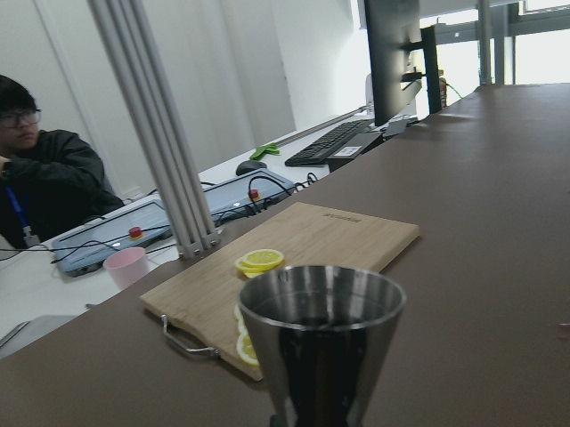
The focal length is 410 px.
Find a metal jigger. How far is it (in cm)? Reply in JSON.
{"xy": [319, 306], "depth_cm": 14.7}
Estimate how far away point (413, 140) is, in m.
1.010
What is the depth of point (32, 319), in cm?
72.2
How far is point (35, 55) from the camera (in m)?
2.162
